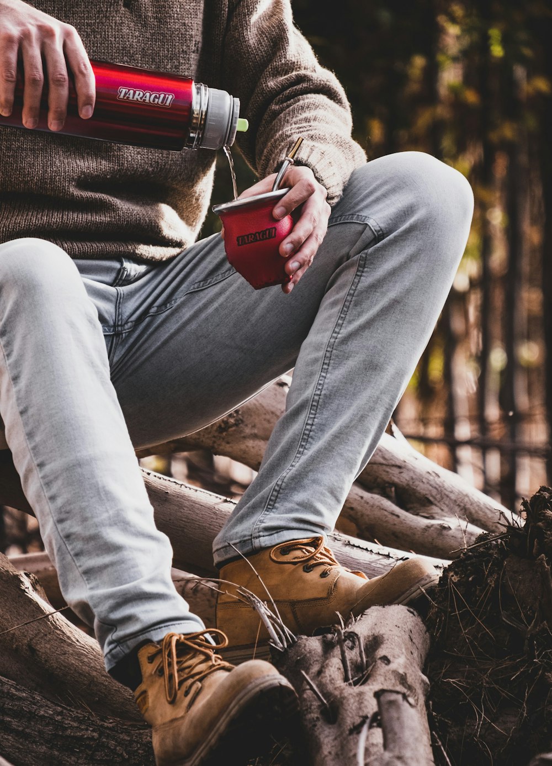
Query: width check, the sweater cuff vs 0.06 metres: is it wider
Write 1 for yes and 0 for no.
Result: 1
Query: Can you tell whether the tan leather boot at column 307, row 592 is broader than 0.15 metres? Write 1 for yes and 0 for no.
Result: 0
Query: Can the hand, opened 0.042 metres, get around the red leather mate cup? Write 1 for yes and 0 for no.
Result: 0
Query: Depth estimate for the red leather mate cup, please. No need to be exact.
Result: About 1.3 metres from the camera.
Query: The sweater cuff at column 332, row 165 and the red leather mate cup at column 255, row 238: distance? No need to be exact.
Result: Approximately 0.2 metres.
